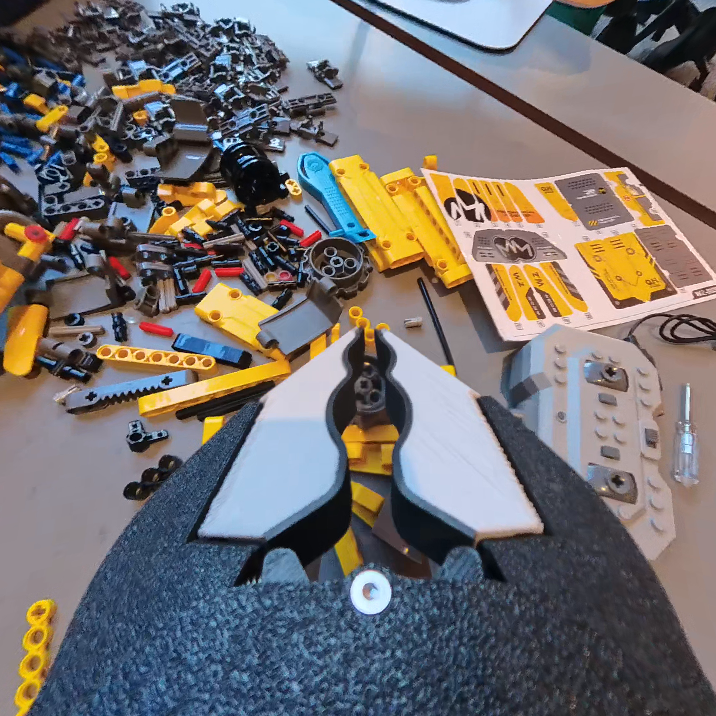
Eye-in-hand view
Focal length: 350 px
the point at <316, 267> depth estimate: 20.9cm
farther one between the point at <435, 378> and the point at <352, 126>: the point at <352, 126>
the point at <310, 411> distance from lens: 9.3cm
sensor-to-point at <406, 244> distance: 20.6cm
